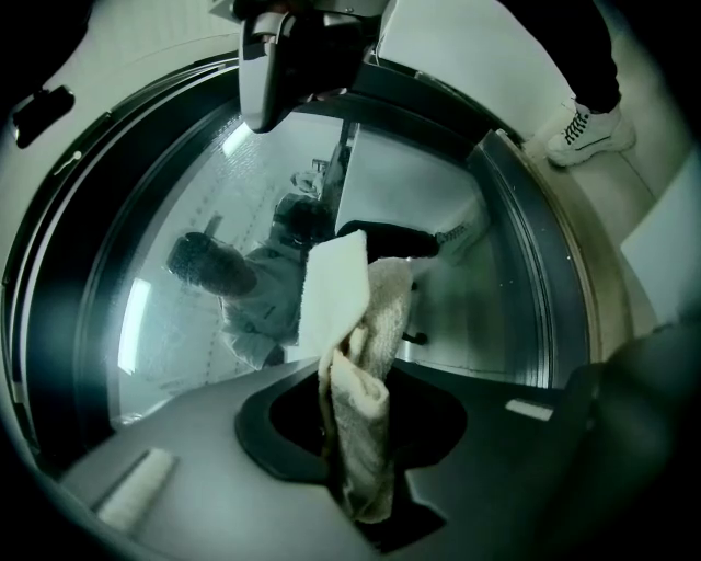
The distance from the camera to the surface at (287, 368) comes out to 7.5 centimetres.
From the viewpoint of this photo, the surface at (390, 369) is 7.5 centimetres away.
Along the camera's viewing axis, the surface at (391, 167) is 52.1 centimetres out.
The surface at (438, 231) lies at roughly 75.0 centimetres from the camera.
